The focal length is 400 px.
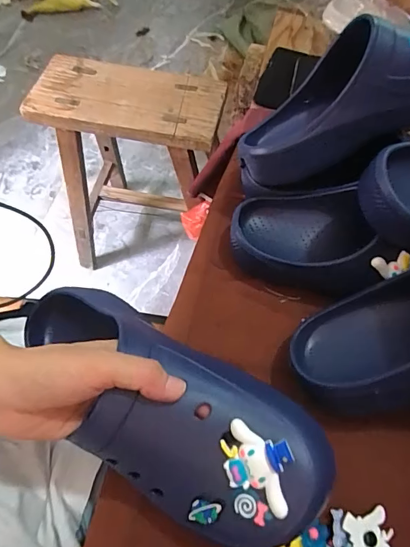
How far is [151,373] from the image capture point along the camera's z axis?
0.251 meters

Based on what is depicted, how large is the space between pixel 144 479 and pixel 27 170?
51.37 inches

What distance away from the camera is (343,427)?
349 mm

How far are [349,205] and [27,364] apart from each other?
31.6 centimetres

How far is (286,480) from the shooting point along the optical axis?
0.811 ft

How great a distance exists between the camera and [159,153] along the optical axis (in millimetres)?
1382

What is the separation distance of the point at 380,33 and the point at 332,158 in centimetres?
11.4

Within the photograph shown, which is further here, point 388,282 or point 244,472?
point 388,282

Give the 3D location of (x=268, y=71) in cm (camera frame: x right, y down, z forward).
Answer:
(8.8, -28.2, 53.3)

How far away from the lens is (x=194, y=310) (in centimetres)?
41.0

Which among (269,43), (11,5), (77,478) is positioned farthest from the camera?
(11,5)

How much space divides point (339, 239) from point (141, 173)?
40.75 inches

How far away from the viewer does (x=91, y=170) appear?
1391 millimetres

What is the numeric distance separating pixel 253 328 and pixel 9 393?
22.1 cm

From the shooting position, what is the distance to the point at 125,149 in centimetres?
128.1

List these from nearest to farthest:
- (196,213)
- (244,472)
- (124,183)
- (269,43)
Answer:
(244,472) → (269,43) → (196,213) → (124,183)

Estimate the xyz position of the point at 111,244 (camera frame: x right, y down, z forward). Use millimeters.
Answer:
(-275, -89, 1219)

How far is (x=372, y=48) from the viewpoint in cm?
32.0

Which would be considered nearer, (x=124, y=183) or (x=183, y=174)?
(x=183, y=174)

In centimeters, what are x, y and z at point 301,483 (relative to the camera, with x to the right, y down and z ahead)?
(6.0, 12.9, 24.9)

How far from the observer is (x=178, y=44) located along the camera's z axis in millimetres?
1656

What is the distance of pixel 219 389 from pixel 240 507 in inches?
2.76

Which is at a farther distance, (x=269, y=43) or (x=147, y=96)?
(x=147, y=96)
